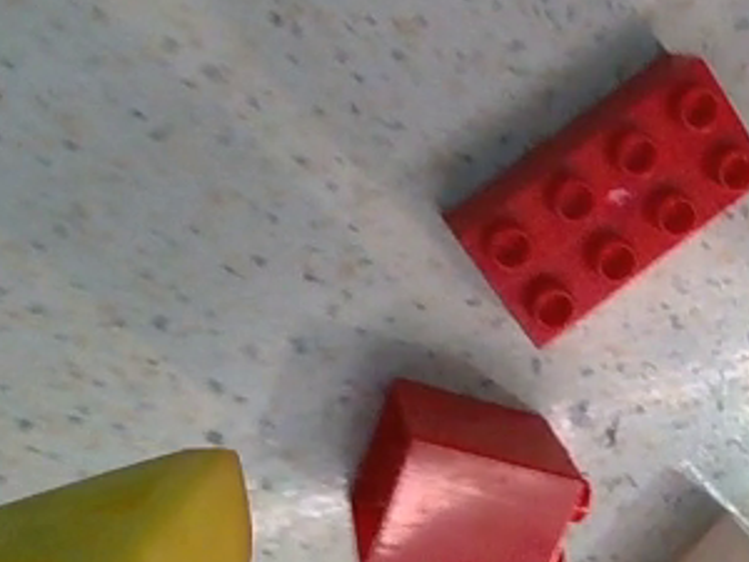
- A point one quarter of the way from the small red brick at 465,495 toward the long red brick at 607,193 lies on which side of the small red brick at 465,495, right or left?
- right
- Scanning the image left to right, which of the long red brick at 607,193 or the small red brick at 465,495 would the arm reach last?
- the long red brick
